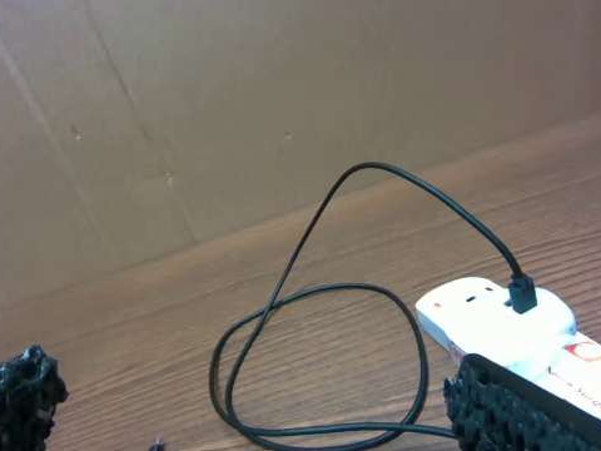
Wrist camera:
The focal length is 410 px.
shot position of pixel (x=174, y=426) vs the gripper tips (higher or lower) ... lower
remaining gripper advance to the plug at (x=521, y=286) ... 13 cm
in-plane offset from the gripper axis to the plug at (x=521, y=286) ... right by 15 cm, down by 6 cm
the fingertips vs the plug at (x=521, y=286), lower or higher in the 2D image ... lower
